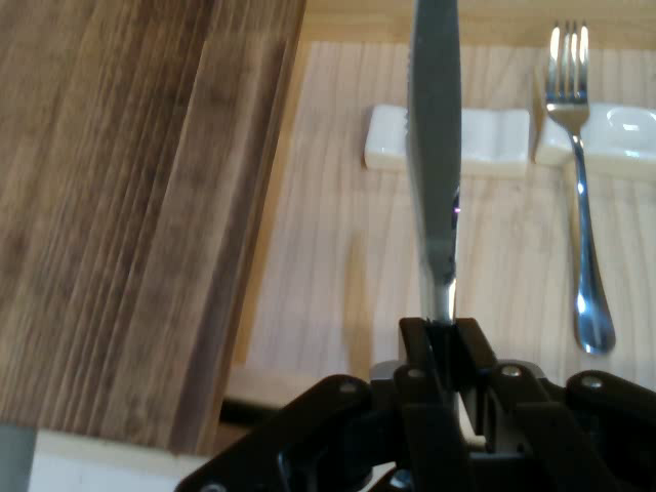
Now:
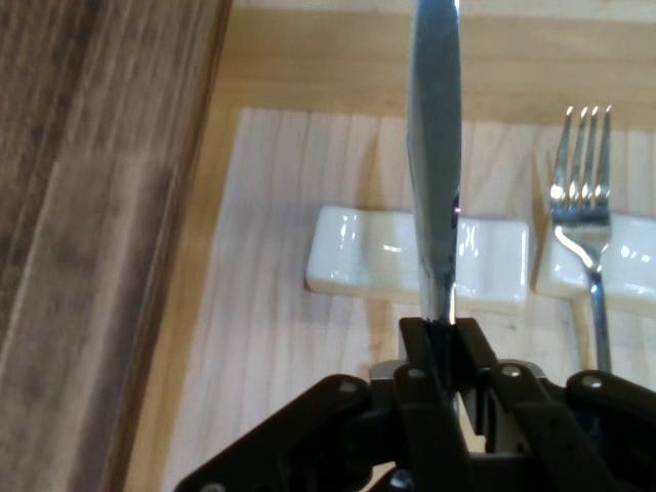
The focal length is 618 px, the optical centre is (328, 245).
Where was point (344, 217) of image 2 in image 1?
[392, 113]
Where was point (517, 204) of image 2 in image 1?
[521, 101]
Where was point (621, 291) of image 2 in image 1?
[597, 154]
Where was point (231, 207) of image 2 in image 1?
[303, 112]
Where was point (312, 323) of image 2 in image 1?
[367, 189]
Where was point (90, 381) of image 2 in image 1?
[237, 170]
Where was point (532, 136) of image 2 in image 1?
[532, 55]
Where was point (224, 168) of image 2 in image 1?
[298, 84]
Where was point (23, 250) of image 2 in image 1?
[185, 96]
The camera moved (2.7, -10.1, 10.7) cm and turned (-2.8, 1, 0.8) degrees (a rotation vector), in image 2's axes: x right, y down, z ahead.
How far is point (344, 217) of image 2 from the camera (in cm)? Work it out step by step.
In image 1: (392, 113)
Lens distortion: small
With the camera's turn undone = (392, 113) rotated by (2.8, -1, -0.8) degrees = (380, 80)
Shift in y = 80 - 217 = -137 px
Pixels from centre = 80 - 245 = -165 px
Depth = (focal length * move down - pixels from centre * move ahead) / shift = (618 * (-10.1) - (-165) * 10.7) / (-137) = (-6241.8 - (-1765.5)) / (-137) = -4476.3 / (-137) = 32.7 cm
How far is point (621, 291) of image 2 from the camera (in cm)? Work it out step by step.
In image 1: (597, 154)
Lens distortion: small
With the camera's turn undone = (597, 154) rotated by (2.8, -1, -0.8) degrees = (585, 120)
Shift in y = 120 - 291 = -171 px
Pixels from centre = 120 - 245 = -125 px
Depth = (focal length * move down - pixels from centre * move ahead) / shift = (618 * (-10.1) - (-125) * 10.7) / (-171) = (-6241.8 - (-1337.5)) / (-171) = -4904.3 / (-171) = 28.7 cm
